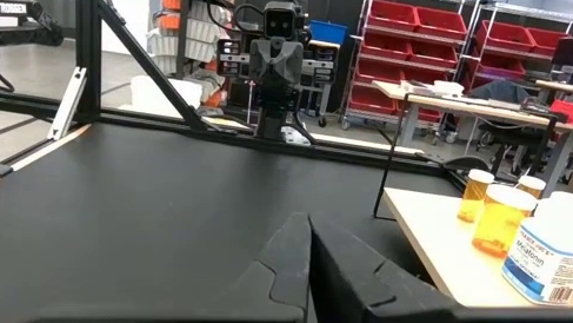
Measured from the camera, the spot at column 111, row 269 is 0.348m away.
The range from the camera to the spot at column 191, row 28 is 2.610m.
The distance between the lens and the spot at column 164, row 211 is 0.463m.
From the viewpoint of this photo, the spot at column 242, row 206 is 0.508m away.
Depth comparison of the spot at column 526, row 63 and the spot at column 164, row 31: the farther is the spot at column 526, row 63.
